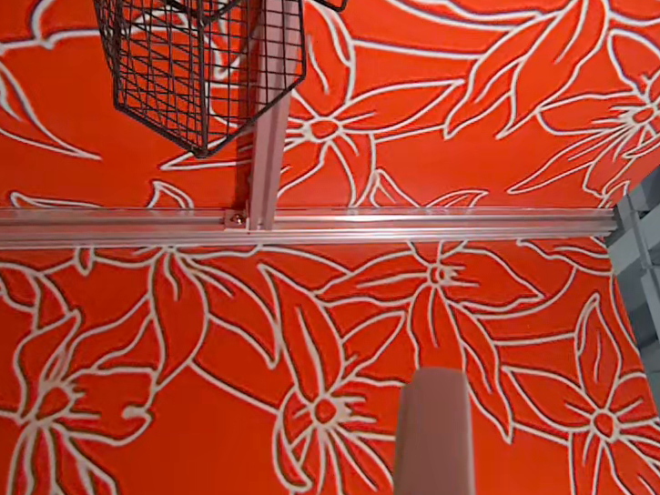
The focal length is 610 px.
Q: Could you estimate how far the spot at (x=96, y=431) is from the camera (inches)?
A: The depth is 27.9 in.
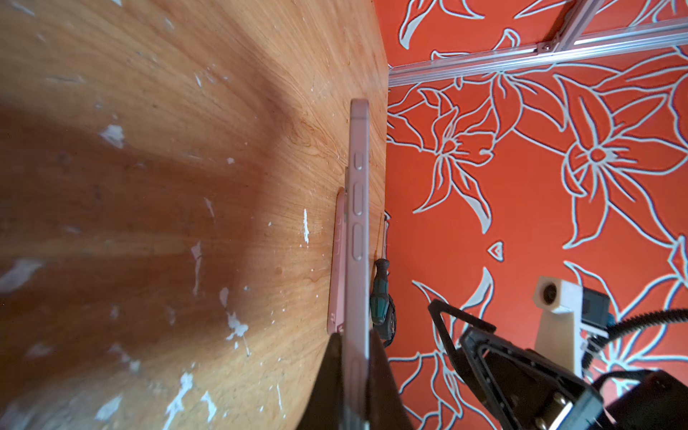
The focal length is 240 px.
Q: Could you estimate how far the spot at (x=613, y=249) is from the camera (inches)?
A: The depth is 19.3 in.
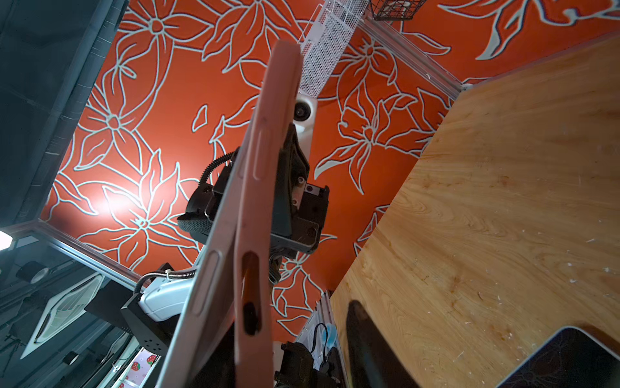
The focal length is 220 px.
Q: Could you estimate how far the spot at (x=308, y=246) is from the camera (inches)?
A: The depth is 6.8 in.
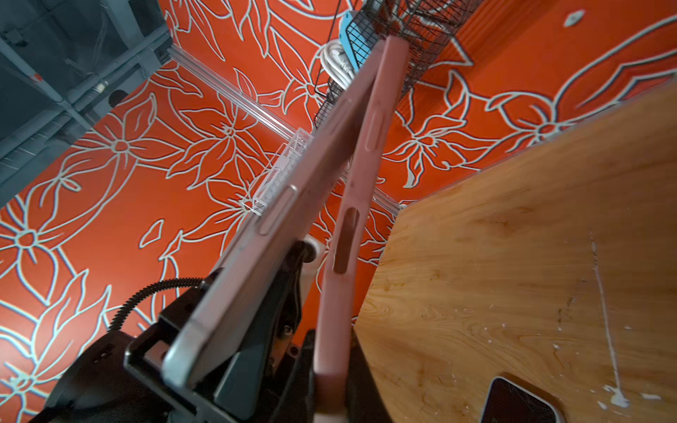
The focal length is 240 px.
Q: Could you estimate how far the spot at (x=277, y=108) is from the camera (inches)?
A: The depth is 31.6 in.
